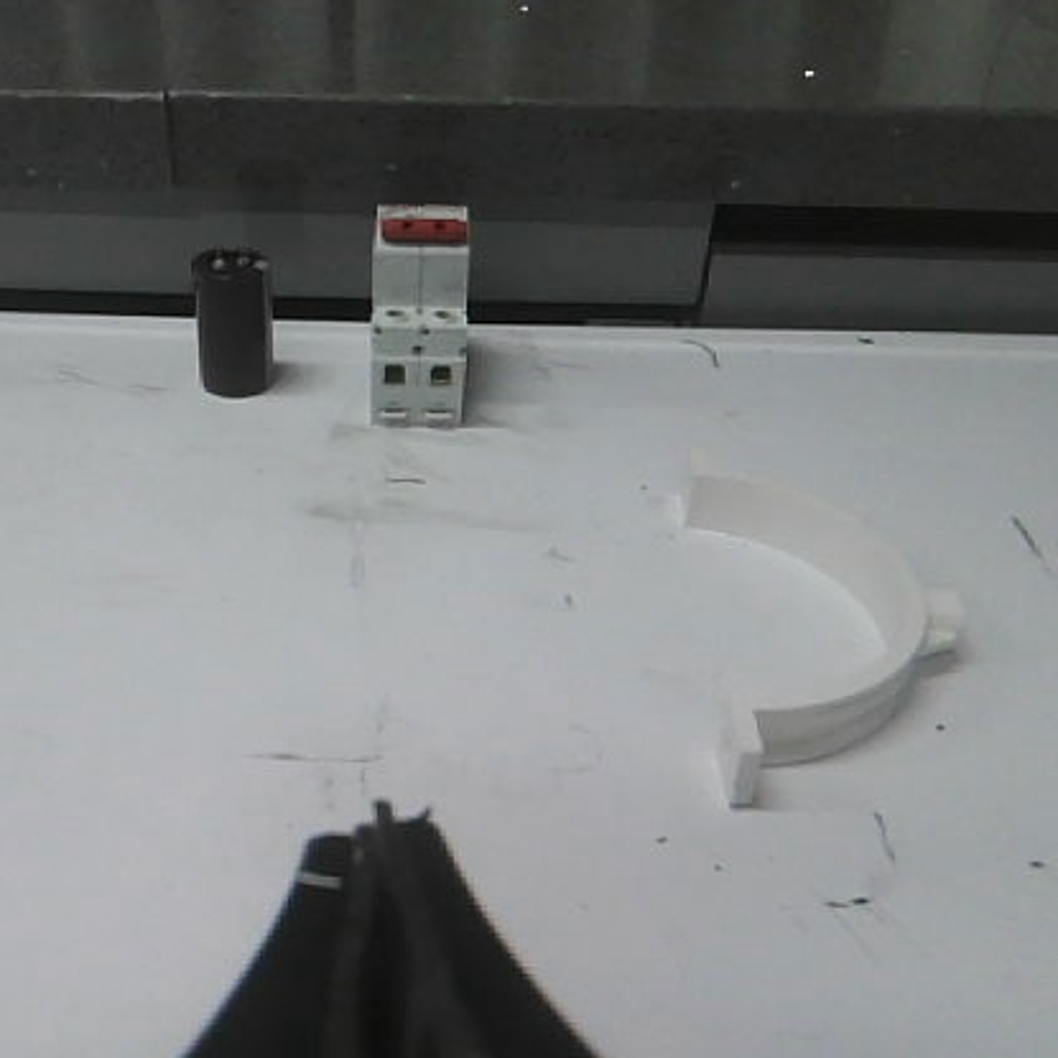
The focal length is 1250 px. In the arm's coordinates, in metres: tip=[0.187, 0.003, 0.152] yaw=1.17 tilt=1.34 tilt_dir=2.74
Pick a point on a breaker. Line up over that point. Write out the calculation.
Breaker: at (419, 266)
Where the gripper would land: below the picture
Gap right in the picture: about 0.020 m
Gap up in the picture: about 0.376 m
Picture right, in the arm's axes = (cos(yaw), sin(yaw)) = (cos(1.17), sin(1.17)) = (0.390, 0.921)
Picture up, in the arm's axes = (-sin(yaw), cos(yaw)) = (-0.921, 0.390)
Move = gap right * picture right + gap up * picture up = 0.020 * (0.390, 0.921) + 0.376 * (-0.921, 0.390) = (-0.338, 0.165) m
Goal = tip + move = (0.187, 0.003) + (-0.338, 0.165) = (-0.151, 0.168) m
Length of the move = sqrt((-0.338)^2 + 0.165^2) = 0.376 m
Already lined up (within 0.02 m)? 0.376 >= 0.02, so no
